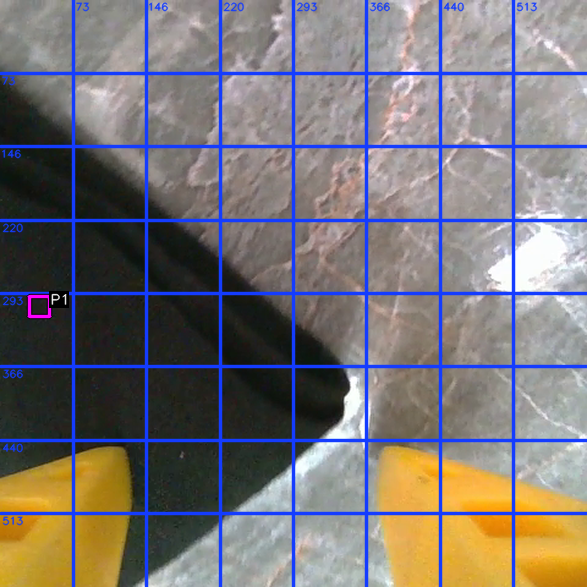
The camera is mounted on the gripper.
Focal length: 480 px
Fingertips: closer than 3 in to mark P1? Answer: Yep
